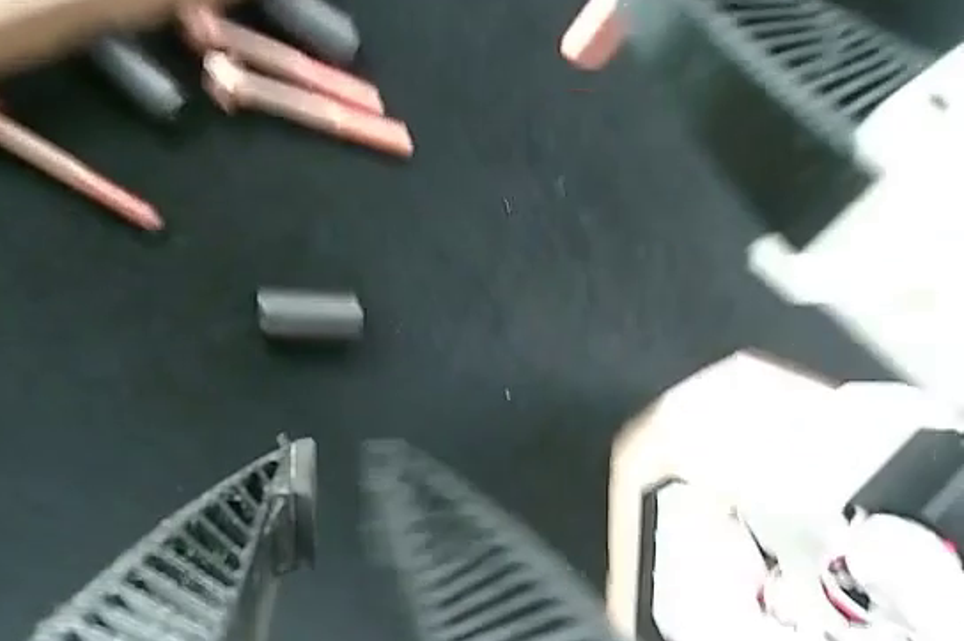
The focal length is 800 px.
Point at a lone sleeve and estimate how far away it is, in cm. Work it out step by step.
Location: (310, 314)
Opposite edges: (256, 313), (364, 319)
Apparent size = sqrt((364 - 256)**2 + (319 - 313)**2) = 108 px
Actual size ~ 3.9 cm
Distance from the camera = focal length * actual size / apparent size = 800 * 3.9 / 108 = 28.9 cm
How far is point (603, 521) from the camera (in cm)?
30.9
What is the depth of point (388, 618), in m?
0.293
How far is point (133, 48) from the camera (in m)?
0.280
